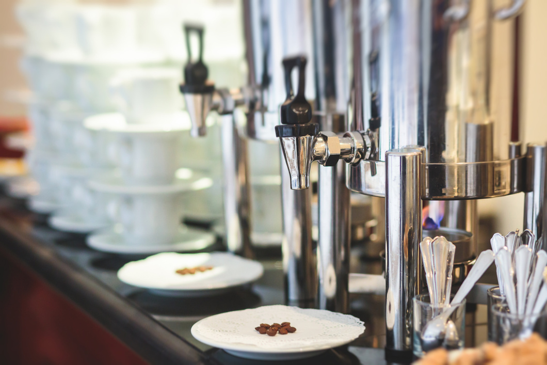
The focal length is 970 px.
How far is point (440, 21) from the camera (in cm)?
93.9
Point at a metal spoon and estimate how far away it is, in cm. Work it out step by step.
Pixel: (439, 321)
Opposite edges: (425, 350), (490, 249)
Span in pixels = √((490 − 425)² + (350 − 249)²) = 120 px
Actual span ≈ 11.1 cm
Depth = focal length × actual span ÷ span in pixels = 970 × 11.1 ÷ 120 = 89.7 cm
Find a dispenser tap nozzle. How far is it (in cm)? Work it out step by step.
Pixel: (297, 126)
Opposite edges: (293, 57), (299, 188)
Span in pixels = √((299 − 293)² + (188 − 57)²) = 131 px
Actual span ≈ 13.2 cm
Depth = focal length × actual span ÷ span in pixels = 970 × 13.2 ÷ 131 = 97.7 cm
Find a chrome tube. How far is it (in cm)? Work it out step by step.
Pixel: (402, 246)
Opposite edges: (397, 355), (405, 148)
Span in pixels = √((405 − 397)² + (355 − 148)²) = 207 px
Actual span ≈ 20.3 cm
Depth = focal length × actual span ÷ span in pixels = 970 × 20.3 ÷ 207 = 95.1 cm
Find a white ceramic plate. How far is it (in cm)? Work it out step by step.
Pixel: (278, 346)
Opposite edges: (193, 333), (364, 330)
Span in pixels = √((364 − 193)² + (333 − 330)²) = 171 px
Actual span ≈ 17.4 cm
Depth = focal length × actual span ÷ span in pixels = 970 × 17.4 ÷ 171 = 98.7 cm
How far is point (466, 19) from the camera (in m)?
0.937
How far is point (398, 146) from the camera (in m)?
0.975
